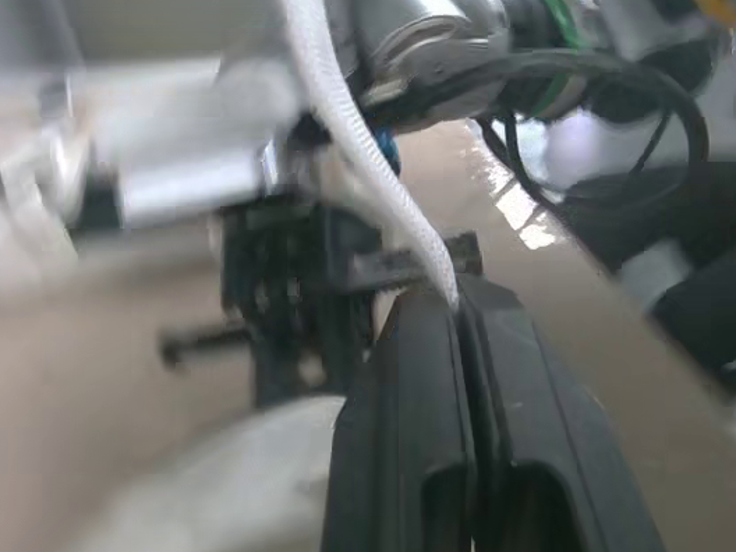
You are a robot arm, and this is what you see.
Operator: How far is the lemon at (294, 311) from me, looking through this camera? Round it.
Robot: The camera can't see the lemon from here.
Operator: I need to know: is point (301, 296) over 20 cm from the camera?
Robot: no
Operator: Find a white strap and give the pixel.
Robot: (358, 134)
